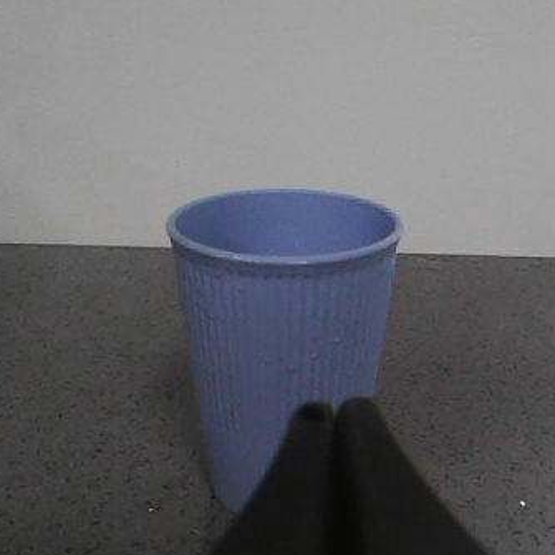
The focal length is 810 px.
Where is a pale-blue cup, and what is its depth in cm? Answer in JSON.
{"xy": [282, 328], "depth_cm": 24.6}
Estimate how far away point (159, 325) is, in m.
0.455
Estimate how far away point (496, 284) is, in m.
0.520
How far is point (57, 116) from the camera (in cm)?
54.4
